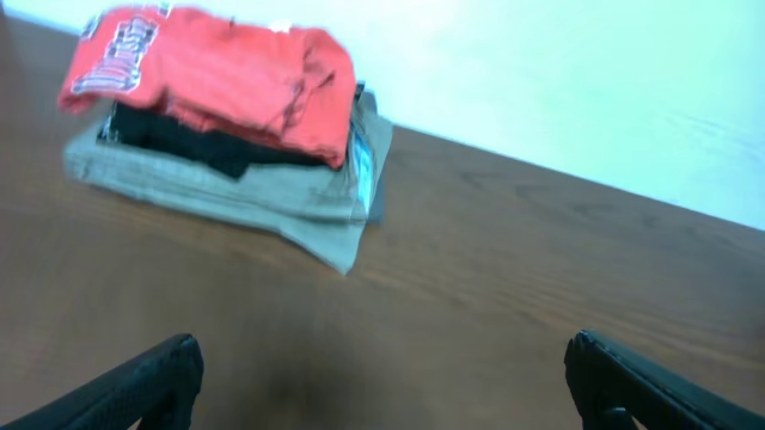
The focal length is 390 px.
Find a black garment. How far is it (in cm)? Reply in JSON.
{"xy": [141, 129], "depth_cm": 33.8}
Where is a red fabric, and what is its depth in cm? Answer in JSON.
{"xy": [254, 83], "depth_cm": 35.6}
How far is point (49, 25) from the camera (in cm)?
57.3
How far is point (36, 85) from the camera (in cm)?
46.4
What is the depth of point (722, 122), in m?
0.611
